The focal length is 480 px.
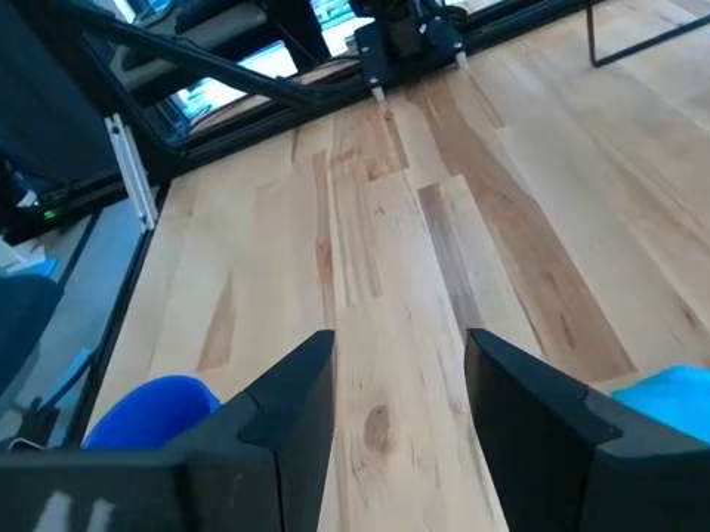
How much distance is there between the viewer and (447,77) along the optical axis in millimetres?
572

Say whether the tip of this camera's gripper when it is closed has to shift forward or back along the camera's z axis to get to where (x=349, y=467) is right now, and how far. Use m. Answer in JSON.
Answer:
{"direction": "forward", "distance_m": 0.180}

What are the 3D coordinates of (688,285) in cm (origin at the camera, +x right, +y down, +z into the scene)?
(20.2, 1.2, 28.6)

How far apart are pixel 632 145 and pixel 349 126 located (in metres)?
0.312

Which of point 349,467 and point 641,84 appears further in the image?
point 641,84

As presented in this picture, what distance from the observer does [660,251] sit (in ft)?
1.012

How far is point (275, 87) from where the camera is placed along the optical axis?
0.600 metres

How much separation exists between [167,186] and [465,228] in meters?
0.447

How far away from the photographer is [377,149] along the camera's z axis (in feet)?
1.710

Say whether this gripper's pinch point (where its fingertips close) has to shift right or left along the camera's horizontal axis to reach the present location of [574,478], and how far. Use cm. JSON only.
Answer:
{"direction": "right", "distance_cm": 1.7}

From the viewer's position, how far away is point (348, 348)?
352 millimetres

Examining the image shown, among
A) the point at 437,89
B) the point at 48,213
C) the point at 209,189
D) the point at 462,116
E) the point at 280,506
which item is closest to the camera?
the point at 280,506

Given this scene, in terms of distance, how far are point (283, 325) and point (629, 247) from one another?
0.858ft

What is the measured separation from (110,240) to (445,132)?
0.438 m

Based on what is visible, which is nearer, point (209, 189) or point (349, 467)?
point (349, 467)

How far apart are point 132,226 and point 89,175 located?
20.3 cm

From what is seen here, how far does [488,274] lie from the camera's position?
0.349 meters

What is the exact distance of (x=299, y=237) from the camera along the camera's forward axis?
1.532 ft

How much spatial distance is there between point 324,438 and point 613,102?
17.80 inches

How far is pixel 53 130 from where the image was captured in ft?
8.678

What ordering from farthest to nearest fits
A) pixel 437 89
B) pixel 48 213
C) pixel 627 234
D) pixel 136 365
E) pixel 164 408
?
pixel 48 213 → pixel 437 89 → pixel 136 365 → pixel 627 234 → pixel 164 408

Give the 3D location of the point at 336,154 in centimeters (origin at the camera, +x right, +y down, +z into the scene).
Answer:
(-2.1, -12.7, 54.7)

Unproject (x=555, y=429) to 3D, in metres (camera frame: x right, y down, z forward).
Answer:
(0.028, 0.022, 0.065)

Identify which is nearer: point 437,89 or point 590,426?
point 590,426

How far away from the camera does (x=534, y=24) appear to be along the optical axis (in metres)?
0.572

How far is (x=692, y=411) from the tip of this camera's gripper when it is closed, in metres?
0.195

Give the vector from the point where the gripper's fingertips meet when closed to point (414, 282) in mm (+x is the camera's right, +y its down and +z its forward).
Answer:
(35, -6, 261)
